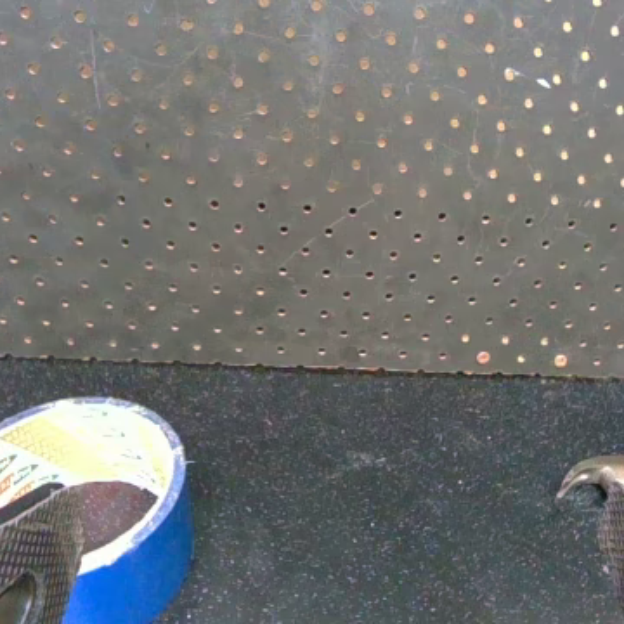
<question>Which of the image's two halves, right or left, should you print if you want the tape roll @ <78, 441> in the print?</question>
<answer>Left.</answer>
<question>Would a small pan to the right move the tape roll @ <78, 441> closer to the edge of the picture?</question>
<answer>Yes.</answer>
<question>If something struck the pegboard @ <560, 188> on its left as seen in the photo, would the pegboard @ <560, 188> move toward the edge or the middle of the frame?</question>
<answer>The edge.</answer>
